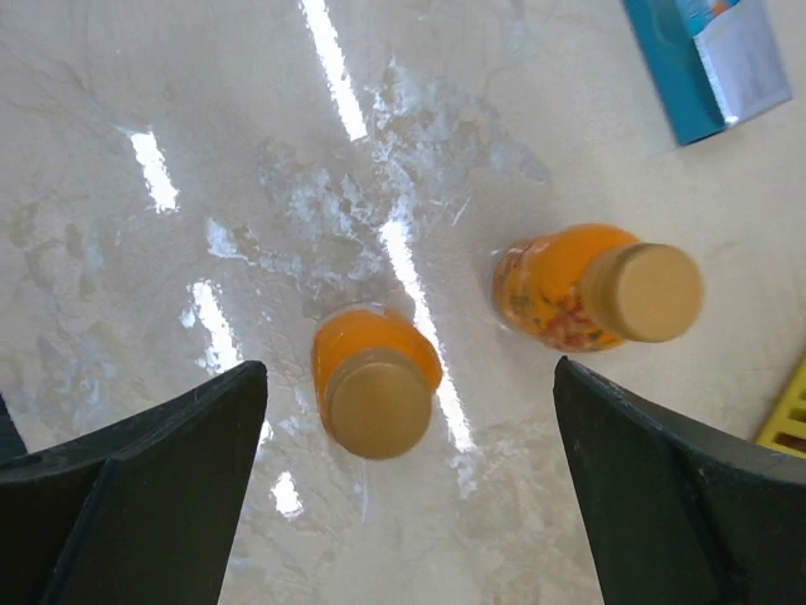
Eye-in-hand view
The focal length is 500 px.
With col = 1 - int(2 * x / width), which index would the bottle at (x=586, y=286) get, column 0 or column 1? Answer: column 0
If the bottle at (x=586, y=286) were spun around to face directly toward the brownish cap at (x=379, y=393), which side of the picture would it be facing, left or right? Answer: left
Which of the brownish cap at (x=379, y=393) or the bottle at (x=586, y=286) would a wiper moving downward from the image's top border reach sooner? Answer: the bottle
